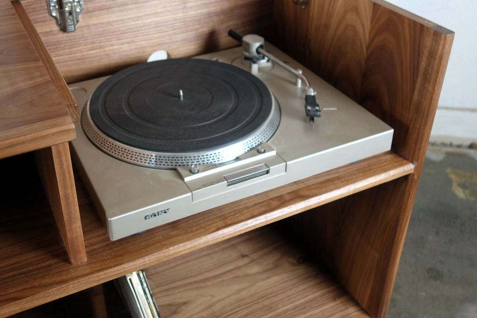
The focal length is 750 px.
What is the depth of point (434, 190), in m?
1.916
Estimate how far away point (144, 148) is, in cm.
110.6
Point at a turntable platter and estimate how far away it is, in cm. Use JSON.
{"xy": [180, 113], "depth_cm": 118.8}
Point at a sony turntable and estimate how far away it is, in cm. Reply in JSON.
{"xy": [211, 133], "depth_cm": 113.3}
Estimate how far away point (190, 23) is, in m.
1.414
